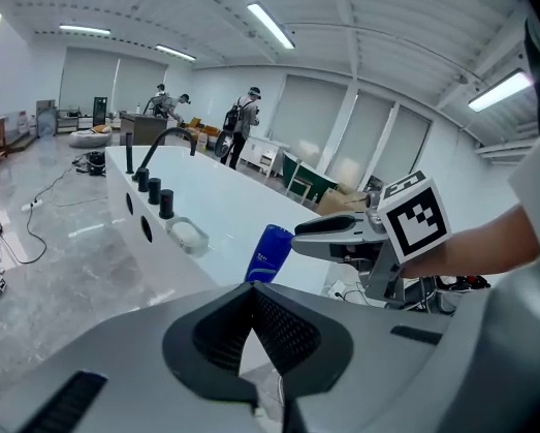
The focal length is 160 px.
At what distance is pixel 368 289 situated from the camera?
0.633 feet

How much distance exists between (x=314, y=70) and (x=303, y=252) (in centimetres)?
442.1

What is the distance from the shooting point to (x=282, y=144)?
3.56 metres

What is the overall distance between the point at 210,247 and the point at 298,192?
2994mm

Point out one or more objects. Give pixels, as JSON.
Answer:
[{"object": "bottle", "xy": [270, 253]}]

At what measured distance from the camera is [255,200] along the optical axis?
1.08 meters

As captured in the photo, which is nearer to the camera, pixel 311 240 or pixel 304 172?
pixel 311 240

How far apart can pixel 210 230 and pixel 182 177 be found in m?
0.63

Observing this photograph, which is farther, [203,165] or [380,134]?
[380,134]

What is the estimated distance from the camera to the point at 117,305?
55.0 cm

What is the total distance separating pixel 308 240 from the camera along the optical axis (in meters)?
0.21

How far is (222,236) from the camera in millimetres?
1175

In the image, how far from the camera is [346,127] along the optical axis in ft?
9.93

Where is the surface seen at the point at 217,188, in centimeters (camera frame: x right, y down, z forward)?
(-42.4, -22.5, 119.4)

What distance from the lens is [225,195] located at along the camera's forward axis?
1.17 m

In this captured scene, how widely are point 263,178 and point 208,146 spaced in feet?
7.46

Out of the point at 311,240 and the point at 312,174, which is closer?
the point at 311,240

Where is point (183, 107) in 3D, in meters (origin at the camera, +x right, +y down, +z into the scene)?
(-3.292, -4.238, 4.647)
